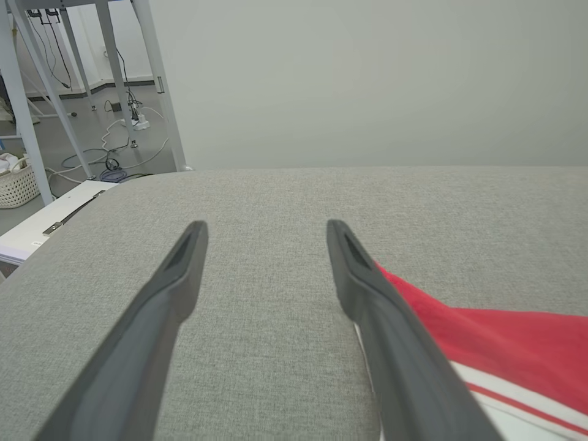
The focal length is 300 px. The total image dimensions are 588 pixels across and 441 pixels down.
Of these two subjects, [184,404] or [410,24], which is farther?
[410,24]

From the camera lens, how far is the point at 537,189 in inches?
14.66

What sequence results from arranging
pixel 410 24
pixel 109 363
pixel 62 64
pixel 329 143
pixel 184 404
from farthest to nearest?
pixel 62 64 > pixel 329 143 > pixel 410 24 > pixel 184 404 > pixel 109 363

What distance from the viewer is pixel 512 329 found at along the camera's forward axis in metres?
0.213

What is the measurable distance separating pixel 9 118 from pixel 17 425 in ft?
8.440

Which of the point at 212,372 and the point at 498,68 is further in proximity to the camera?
the point at 498,68

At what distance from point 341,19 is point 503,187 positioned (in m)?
0.386

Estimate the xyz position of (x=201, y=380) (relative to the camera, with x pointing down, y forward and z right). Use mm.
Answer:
(107, 195, -61)

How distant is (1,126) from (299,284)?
106.82 inches

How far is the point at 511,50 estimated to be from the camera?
55.1 cm

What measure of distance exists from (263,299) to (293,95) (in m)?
0.487

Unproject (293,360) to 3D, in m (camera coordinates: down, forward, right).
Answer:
(0.095, 0.206, -0.001)

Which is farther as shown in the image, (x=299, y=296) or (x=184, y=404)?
(x=299, y=296)

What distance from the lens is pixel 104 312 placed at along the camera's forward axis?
236 millimetres

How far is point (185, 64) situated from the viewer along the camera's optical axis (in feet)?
1.889

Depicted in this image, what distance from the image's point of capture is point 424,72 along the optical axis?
57.6 centimetres

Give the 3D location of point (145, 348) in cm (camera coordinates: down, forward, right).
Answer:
(2.7, 6.0, -3.1)

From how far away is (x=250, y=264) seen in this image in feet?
0.898

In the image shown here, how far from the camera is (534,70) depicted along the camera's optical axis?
567mm

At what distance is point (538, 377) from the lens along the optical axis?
18.0 cm

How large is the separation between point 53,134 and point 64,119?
961mm

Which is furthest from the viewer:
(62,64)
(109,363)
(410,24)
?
(62,64)

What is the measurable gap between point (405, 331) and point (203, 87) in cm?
65.3
